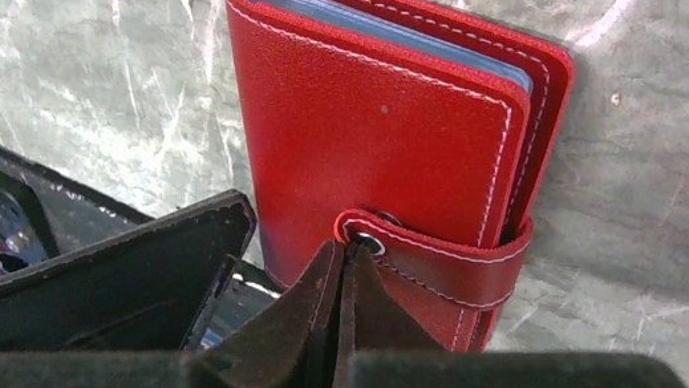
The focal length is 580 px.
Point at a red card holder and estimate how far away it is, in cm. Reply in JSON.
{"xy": [398, 141], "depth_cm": 11.9}
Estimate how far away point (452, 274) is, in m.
0.134
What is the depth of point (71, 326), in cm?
14.8
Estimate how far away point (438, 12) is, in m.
0.114
